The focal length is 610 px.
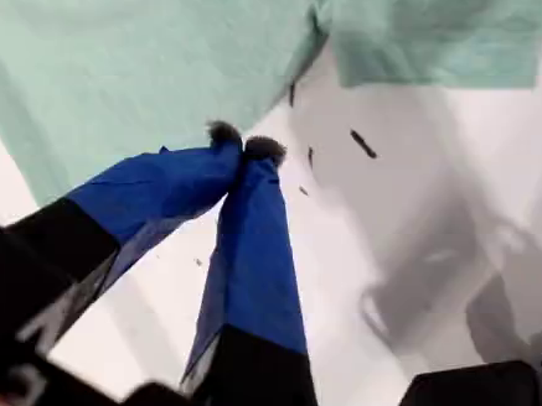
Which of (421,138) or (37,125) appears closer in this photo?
(421,138)

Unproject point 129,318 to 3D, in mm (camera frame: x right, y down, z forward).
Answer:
(-83, 68, 354)

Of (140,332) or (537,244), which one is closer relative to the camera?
(537,244)

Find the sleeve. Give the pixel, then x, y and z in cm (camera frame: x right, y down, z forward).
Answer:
(437,10), at (6.0, -7.0, 22.6)

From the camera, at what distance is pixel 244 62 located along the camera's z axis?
0.895 ft

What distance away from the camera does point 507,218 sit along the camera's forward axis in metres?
0.23

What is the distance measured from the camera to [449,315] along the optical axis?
253mm

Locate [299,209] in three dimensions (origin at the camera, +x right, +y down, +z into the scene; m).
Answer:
(0.013, 0.003, 0.275)

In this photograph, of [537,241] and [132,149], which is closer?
[537,241]

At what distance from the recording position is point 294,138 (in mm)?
267

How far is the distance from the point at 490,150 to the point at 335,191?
0.06 metres

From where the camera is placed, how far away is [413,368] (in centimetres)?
26.7

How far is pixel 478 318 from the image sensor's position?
9.73 inches

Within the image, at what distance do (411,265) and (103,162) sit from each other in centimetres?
17.9

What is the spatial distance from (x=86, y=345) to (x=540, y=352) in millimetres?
263

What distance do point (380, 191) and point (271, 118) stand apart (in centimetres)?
5.9

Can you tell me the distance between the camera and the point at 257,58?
26.9 centimetres

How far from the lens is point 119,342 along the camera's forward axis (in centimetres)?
36.4
